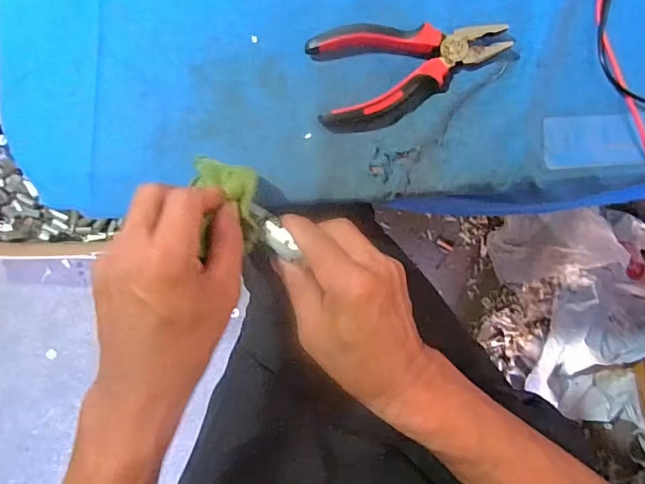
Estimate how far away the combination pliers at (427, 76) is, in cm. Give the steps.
Edges: (319, 60), (504, 24)
Actual span parallel to the image plane ~ 15.0 cm
Apparent span = sqrt((504 - 319)**2 + (60 - 24)**2) = 188 px
Focal length ~ 470 px
Distance = focal length * actual span / apparent span = 470 * 15.0 / 188 = 37.5 cm
